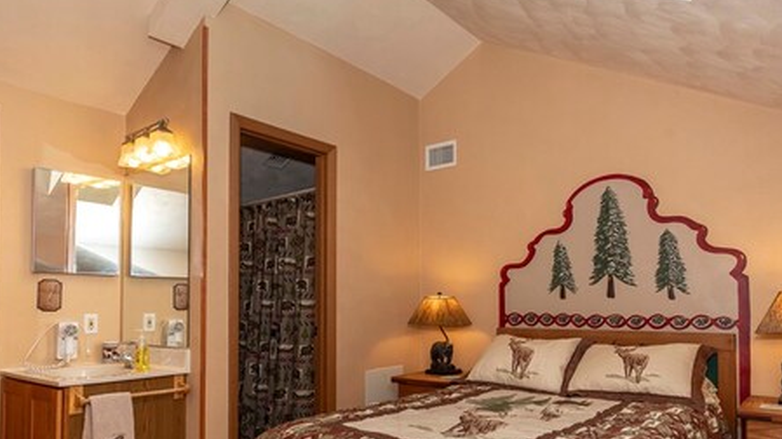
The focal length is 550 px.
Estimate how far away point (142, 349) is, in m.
3.042
